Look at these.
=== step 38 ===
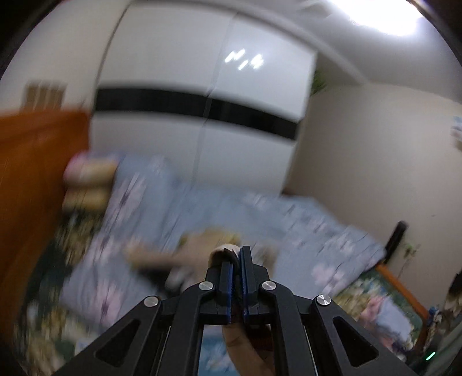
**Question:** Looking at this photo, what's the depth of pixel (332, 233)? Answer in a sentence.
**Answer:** Its depth is about 1.2m.

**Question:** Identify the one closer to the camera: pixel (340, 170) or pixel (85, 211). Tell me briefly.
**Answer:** Should be pixel (85, 211).

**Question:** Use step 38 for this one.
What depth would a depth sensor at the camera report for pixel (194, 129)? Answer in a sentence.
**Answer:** I'd estimate 1.5m.

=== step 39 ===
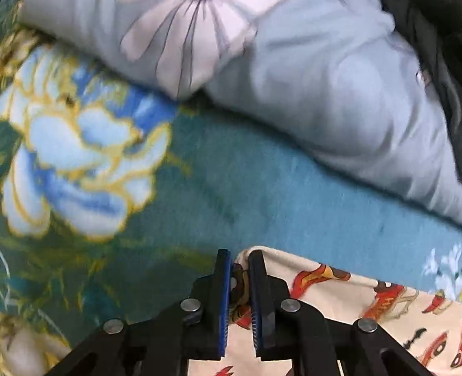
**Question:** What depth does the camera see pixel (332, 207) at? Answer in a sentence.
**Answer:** It's about 0.2m away.

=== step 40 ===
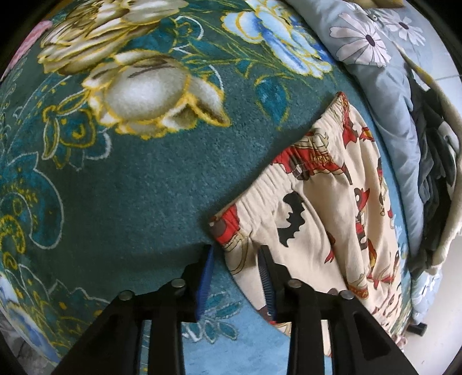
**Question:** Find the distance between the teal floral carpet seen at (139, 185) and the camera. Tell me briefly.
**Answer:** About 0.1m.

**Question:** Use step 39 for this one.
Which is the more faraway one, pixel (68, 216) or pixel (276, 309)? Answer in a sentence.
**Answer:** It's pixel (68, 216).

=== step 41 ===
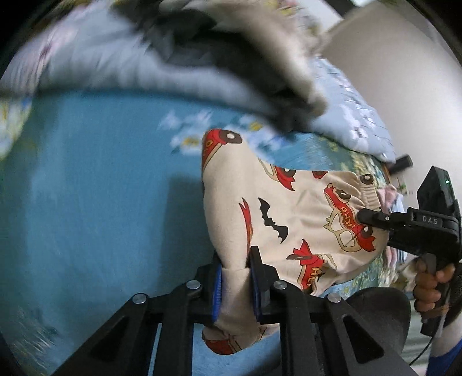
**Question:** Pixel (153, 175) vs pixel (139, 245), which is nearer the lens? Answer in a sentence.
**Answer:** Pixel (139, 245) is nearer.

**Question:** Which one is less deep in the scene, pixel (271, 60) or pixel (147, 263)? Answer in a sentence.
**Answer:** That would be pixel (147, 263).

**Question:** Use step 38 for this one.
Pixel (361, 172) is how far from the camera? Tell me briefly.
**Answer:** Somewhere near 2.1m.

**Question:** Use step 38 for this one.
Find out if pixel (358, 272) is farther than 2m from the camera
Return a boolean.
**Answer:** False

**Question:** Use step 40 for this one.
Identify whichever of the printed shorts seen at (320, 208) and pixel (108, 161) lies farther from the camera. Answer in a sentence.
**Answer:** The printed shorts seen at (320, 208) are farther.

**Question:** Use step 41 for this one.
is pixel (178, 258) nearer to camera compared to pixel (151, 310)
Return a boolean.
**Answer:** False

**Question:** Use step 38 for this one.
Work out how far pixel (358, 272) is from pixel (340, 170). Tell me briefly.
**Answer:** approx 2.2m

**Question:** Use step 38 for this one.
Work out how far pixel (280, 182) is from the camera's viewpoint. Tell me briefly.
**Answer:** Somewhere near 2.0m.

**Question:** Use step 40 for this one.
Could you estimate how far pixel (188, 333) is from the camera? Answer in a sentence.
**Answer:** That's 0.1m.

